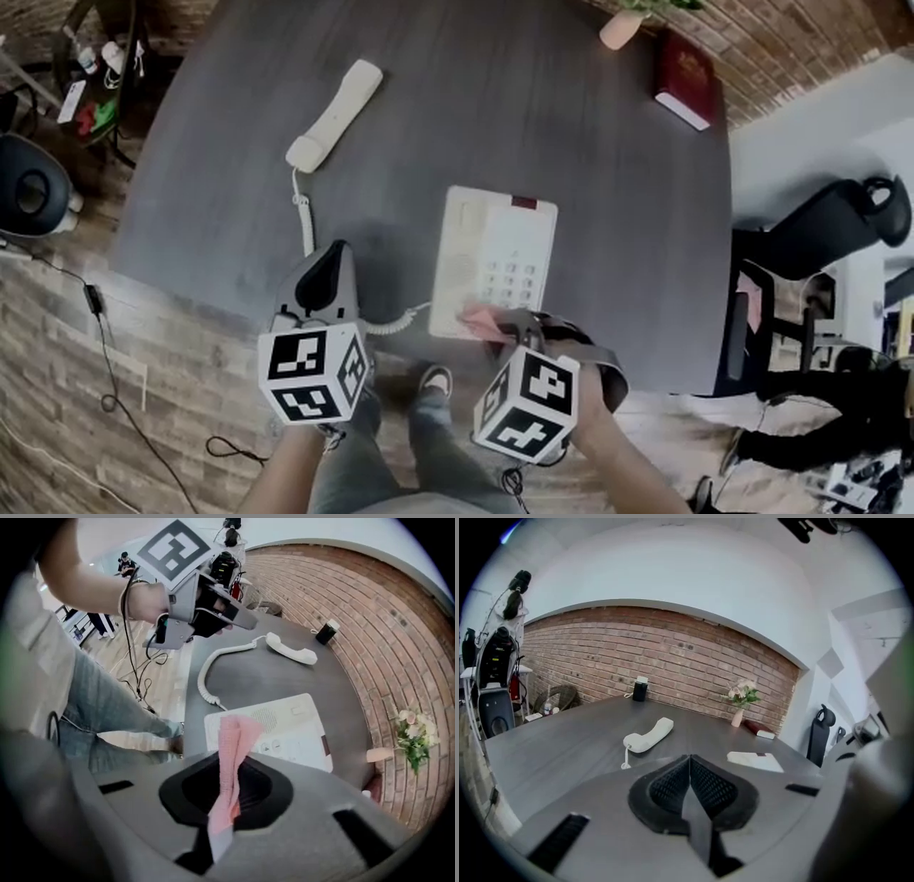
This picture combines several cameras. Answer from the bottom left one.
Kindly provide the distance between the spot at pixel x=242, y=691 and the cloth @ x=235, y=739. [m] About 0.168 m.
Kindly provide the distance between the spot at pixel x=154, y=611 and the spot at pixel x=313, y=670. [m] About 0.486 m.
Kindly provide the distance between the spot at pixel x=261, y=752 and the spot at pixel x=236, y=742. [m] About 0.096 m.
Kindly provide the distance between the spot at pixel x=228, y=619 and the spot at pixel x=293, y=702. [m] About 0.179 m.
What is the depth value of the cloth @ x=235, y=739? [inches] About 3.4 in.
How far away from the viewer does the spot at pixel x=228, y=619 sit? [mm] About 130 mm.
